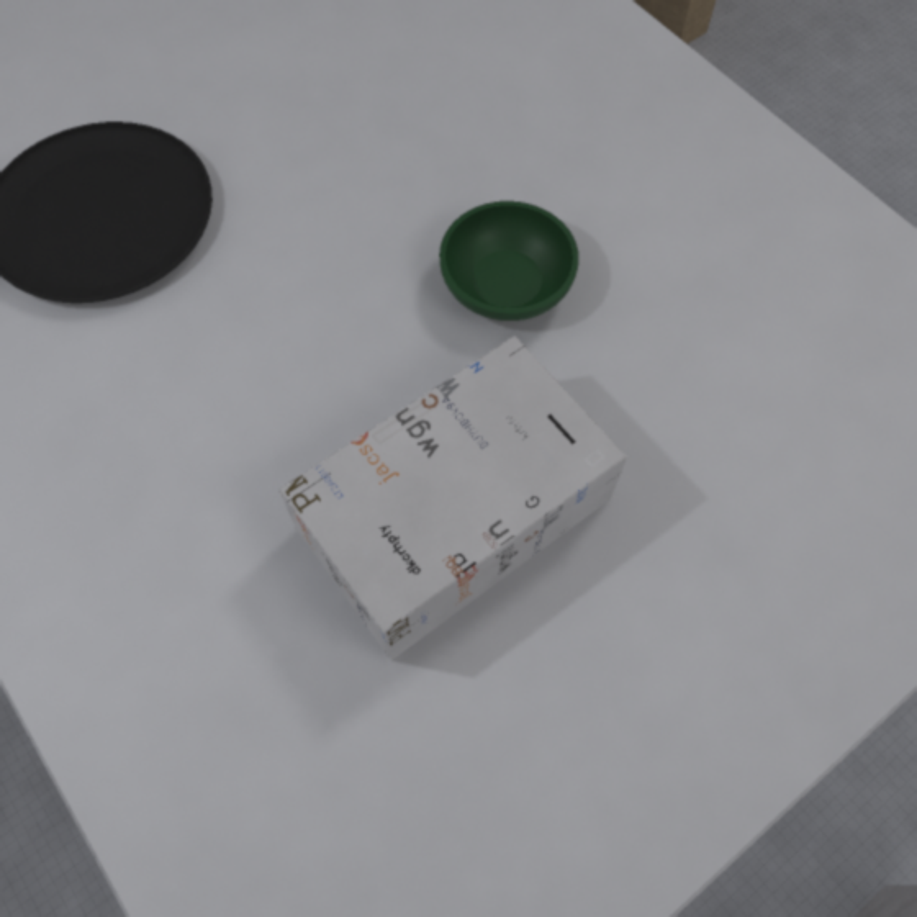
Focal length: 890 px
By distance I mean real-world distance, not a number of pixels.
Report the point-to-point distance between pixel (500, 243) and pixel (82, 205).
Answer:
11 in
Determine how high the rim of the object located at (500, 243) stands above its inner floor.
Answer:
1 in
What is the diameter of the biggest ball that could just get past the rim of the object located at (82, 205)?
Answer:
6 in
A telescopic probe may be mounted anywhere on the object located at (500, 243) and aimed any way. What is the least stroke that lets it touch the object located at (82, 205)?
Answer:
6 in
